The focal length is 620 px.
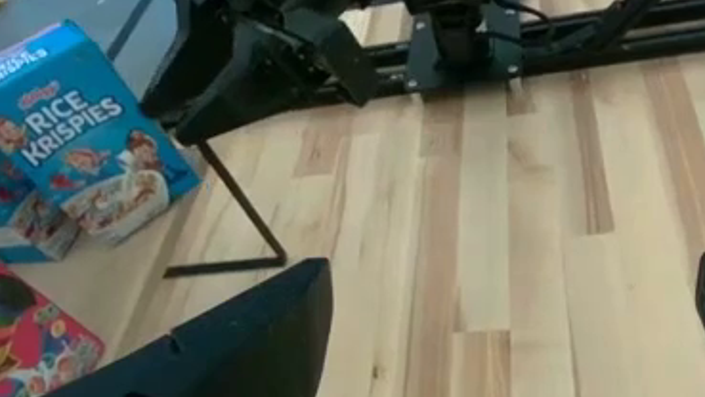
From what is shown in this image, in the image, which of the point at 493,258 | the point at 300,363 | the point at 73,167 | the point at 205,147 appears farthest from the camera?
the point at 493,258

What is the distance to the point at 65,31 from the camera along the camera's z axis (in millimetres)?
393

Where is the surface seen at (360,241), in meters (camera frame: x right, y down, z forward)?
(0.009, 0.039, 0.575)

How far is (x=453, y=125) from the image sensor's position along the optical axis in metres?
0.637

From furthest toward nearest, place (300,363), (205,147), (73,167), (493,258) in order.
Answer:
(493,258), (205,147), (73,167), (300,363)

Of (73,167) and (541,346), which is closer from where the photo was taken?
(73,167)

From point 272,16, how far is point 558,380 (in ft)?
1.010

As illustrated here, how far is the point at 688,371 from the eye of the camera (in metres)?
0.391

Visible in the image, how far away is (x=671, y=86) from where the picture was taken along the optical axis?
56.4cm

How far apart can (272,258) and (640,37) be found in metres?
0.438

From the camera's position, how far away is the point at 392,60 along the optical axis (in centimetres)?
72.6

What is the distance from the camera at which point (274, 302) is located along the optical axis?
0.296 ft

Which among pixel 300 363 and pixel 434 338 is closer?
pixel 300 363

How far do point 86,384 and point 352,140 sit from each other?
61.0 cm

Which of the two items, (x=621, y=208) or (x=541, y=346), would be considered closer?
(x=541, y=346)

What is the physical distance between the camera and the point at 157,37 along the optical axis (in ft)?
8.506

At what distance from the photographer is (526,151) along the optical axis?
0.577 metres

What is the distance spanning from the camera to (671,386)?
15.33 inches

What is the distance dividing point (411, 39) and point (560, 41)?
0.174 m

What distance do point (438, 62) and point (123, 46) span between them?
2.245 m

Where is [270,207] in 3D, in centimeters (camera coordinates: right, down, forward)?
(-7.9, 0.8, 64.8)

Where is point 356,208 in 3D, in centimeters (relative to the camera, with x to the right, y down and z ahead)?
(0.6, 1.0, 60.3)

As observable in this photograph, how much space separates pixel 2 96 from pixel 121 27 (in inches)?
100.44
